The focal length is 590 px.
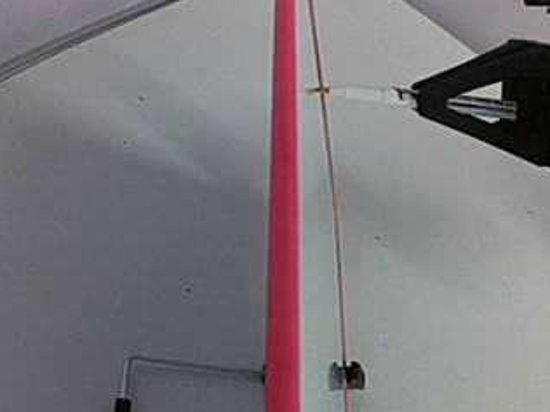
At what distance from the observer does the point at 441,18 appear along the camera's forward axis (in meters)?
0.851

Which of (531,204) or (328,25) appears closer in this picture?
(531,204)

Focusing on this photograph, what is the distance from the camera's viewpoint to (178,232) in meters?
0.468

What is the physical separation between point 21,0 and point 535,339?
1.919 feet

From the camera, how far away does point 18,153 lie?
1.538ft

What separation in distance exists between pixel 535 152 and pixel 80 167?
351 mm

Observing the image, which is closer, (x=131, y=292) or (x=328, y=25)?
(x=131, y=292)

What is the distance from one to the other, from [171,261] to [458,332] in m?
0.251

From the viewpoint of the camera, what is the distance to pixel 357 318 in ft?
1.527

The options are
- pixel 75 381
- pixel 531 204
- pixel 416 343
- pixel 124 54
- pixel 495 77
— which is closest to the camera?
pixel 495 77

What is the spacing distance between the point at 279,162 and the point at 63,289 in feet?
1.070

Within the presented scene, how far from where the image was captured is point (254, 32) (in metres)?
0.669

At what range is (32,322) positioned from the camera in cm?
38.4

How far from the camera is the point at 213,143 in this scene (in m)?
0.540

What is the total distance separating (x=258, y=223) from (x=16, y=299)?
0.206m

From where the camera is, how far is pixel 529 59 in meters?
0.294

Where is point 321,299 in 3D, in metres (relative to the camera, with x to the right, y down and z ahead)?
(0.037, 0.075, 0.467)

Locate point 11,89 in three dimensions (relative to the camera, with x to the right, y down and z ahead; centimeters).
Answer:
(-24.4, -11.2, 51.0)

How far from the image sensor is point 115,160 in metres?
0.495

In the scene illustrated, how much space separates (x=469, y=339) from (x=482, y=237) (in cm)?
12.7

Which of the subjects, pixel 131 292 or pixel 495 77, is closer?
pixel 495 77

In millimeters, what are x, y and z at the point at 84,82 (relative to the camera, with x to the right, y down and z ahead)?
(-182, -120, 542)

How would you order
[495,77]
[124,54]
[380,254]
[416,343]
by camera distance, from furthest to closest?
[124,54] → [380,254] → [416,343] → [495,77]
